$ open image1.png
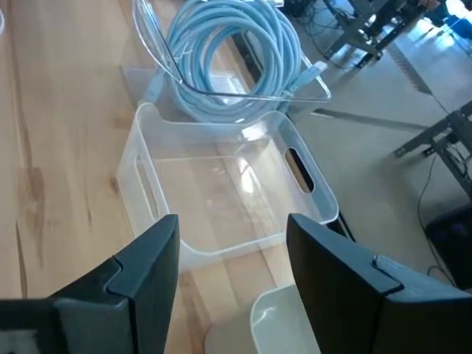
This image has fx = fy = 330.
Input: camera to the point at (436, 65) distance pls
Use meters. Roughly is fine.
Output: Around 4.9 m.
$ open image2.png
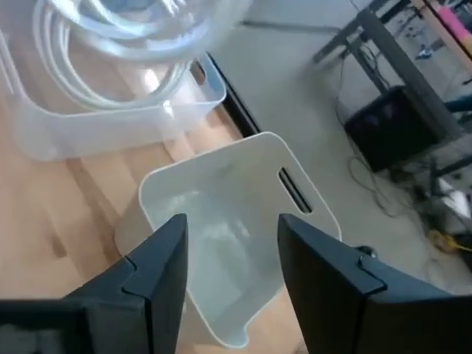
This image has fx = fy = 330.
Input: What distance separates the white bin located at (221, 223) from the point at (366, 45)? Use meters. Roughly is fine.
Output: Best guess: 3.1 m.
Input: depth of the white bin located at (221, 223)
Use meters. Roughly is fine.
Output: 0.4 m, roughly.
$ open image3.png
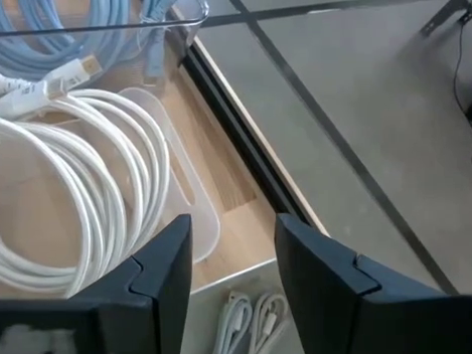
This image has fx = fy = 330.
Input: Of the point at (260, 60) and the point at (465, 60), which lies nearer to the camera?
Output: I'd say the point at (260, 60).
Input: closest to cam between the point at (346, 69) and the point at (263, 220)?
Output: The point at (263, 220) is nearer the lens.
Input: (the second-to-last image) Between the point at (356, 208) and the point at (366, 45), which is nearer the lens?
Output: That would be the point at (356, 208).
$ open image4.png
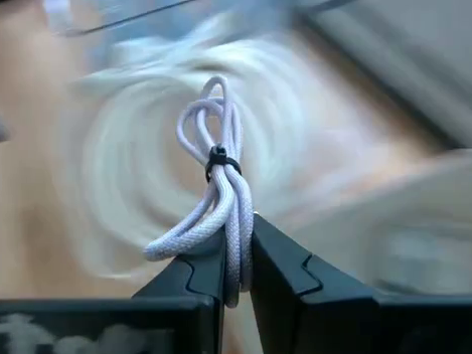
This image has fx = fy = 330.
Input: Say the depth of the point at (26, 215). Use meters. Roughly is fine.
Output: 0.3 m.
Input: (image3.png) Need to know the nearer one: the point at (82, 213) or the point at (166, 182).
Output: The point at (82, 213), it seems.
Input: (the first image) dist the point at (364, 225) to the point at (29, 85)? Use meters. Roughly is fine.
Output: 2.1 m or so.
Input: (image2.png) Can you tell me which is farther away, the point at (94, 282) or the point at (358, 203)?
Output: The point at (358, 203), by depth.
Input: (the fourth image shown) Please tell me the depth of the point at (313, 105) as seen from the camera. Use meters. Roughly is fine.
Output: Estimated at 0.3 m.
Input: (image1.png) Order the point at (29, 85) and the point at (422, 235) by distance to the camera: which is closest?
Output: The point at (29, 85) is closest.
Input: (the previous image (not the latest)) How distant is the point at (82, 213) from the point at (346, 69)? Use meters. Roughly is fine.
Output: ~2.1 m
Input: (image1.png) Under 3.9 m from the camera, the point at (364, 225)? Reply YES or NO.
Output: YES
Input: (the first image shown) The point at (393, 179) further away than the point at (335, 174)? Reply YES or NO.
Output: YES
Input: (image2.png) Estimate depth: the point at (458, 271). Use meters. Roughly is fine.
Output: Looks like 2.7 m.
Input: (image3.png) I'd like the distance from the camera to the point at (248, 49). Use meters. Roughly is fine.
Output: Somewhere near 1.8 m.
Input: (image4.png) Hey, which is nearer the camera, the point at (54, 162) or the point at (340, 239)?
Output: That's the point at (340, 239).
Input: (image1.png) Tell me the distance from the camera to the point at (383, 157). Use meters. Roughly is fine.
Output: That's 2.8 m.
